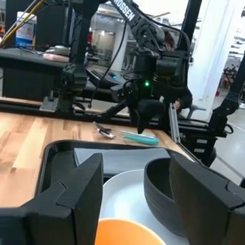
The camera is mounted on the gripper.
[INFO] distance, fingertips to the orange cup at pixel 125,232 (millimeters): 145
